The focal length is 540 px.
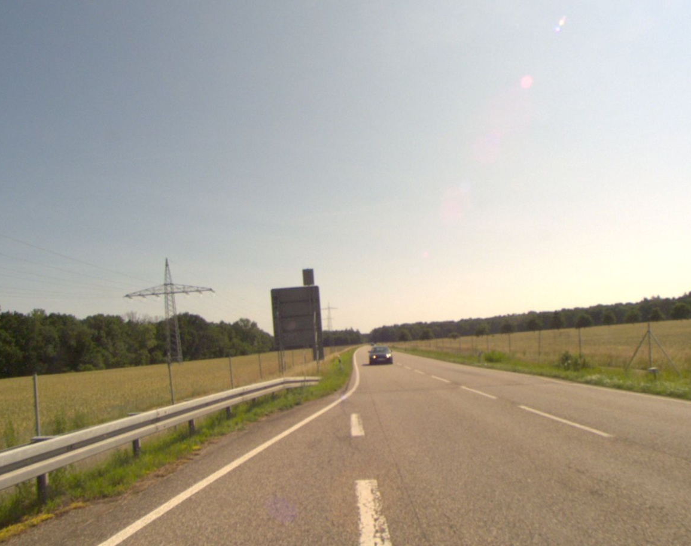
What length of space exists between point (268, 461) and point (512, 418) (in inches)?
274

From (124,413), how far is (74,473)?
1999 cm

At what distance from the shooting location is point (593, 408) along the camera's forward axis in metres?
13.5

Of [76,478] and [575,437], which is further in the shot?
[575,437]

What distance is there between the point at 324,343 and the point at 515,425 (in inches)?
748

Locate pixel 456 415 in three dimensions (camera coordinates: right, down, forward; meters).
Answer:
(2.87, 3.62, 13.51)

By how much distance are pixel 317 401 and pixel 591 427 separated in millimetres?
8129

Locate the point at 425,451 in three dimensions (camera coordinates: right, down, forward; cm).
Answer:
(141, 309, 914)

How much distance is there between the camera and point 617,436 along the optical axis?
9.60 metres

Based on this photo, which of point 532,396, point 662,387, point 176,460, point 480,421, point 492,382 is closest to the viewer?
point 176,460

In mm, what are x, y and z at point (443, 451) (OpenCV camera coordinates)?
(1721, 3072, 9063)

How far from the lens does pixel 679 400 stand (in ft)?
42.1

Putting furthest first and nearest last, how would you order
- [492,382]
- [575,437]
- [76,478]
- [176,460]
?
[492,382] > [575,437] > [176,460] > [76,478]

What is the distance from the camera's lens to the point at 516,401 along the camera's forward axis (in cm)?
1577

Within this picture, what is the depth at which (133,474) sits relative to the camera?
6779mm

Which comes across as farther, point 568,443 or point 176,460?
point 568,443

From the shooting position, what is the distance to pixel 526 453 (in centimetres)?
852

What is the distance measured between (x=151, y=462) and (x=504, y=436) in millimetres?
6442

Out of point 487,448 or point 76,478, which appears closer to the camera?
point 76,478

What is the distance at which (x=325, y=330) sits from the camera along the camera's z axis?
97.5 ft

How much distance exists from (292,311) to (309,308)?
2.99ft

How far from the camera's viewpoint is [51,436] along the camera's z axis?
17.9 meters

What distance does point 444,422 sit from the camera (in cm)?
1219
